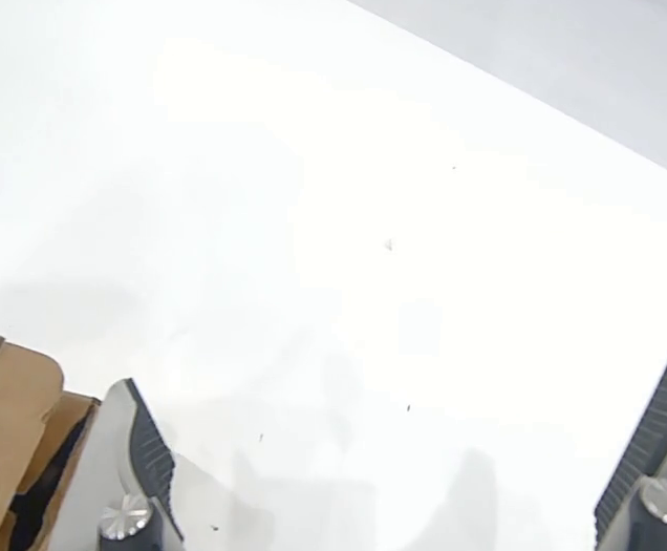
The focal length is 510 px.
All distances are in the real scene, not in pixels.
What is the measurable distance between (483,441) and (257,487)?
0.119 meters

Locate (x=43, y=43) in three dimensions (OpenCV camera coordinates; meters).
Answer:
(-0.225, -0.181, 0.431)

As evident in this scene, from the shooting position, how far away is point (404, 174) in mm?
353

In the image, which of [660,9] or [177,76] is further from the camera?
[660,9]

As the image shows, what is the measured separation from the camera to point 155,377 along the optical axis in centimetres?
27.2

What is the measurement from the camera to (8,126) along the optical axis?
0.379 meters

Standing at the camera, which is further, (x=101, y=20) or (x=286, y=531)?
(x=101, y=20)

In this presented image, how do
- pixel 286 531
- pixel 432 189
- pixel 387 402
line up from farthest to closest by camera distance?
pixel 432 189
pixel 387 402
pixel 286 531

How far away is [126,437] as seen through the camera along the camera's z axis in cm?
9.7

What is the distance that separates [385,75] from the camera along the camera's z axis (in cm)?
41.1

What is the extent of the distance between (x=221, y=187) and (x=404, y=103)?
0.152 meters

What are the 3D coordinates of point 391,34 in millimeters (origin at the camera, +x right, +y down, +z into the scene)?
(53, -197, 439)

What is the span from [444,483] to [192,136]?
284 millimetres

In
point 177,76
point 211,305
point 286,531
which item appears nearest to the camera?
point 286,531

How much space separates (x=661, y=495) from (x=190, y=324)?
25.7 centimetres

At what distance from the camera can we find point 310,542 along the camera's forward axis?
0.224m

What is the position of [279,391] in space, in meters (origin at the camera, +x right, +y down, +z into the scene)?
(-0.026, 0.062, 0.267)

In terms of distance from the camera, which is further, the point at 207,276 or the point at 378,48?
the point at 378,48

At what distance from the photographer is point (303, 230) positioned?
32.7cm

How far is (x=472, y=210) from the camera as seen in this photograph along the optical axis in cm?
33.6

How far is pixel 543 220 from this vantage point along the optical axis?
1.085 ft

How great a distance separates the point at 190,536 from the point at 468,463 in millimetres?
142

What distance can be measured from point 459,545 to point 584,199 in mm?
245
